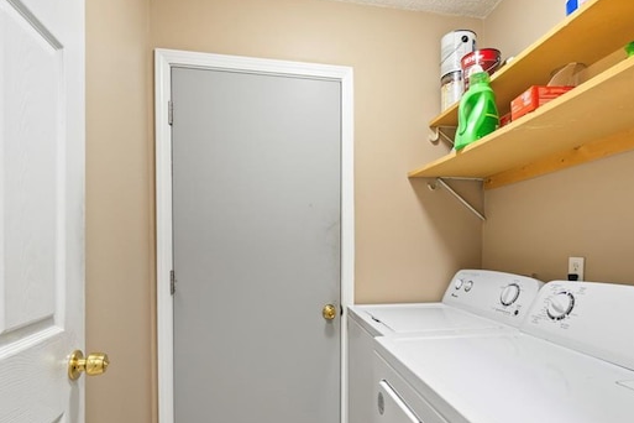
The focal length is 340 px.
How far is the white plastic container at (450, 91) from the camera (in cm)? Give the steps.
Opposite edges: (460, 70), (442, 111)
Physical size ≈ 22.9 cm
Apparent size = √((460 - 442)² + (111 - 70)²) = 45 px
Distance from the camera = focal length · physical size / apparent size = 340 · 22.9 / 45 = 173.0 cm
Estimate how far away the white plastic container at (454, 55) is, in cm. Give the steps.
Opposite edges: (458, 29), (458, 71)
Physical size ≈ 21.3 cm
Apparent size = 71 - 29 = 42 px
Distance from the camera = focal length · physical size / apparent size = 340 · 21.3 / 42 = 172.4 cm
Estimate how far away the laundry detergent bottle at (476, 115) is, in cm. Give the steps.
Opposite edges: (481, 70), (472, 142)
Physical size ≈ 30.1 cm
Apparent size = √((481 - 472)² + (142 - 70)²) = 73 px
Distance from the camera = focal length · physical size / apparent size = 340 · 30.1 / 73 = 140.2 cm
